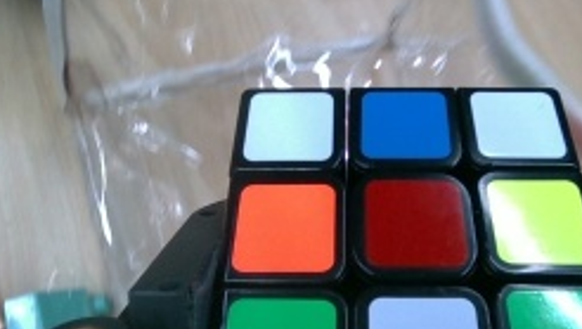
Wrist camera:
### What's the z-distance of point x=339, y=10 from the camera?
(a) 34.4 centimetres
(b) 7.3 centimetres
(c) 15.8 centimetres
(a) 34.4 centimetres

### Which of point x=31, y=211 and point x=566, y=200 is at the greater distance from the camera?
(a) point x=31, y=211
(b) point x=566, y=200
(a) point x=31, y=211

### hey which is further back, point x=282, y=84 or point x=358, y=98
(a) point x=282, y=84
(b) point x=358, y=98
(a) point x=282, y=84

### How much extra distance from the camera does point x=88, y=8 have compared with point x=379, y=140?
(a) 12.4 centimetres
(b) 24.1 centimetres
(b) 24.1 centimetres

### Tell me how far it is between point x=358, y=98 and point x=379, y=140.
1.1 centimetres

